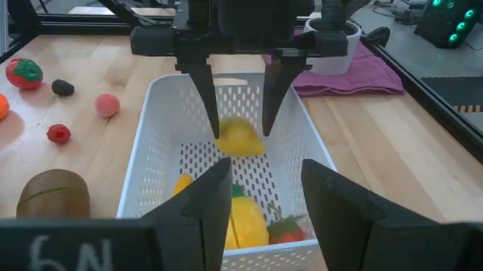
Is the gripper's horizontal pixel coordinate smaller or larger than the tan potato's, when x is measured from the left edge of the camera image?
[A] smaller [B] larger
B
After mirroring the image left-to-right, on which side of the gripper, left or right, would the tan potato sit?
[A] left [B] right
B
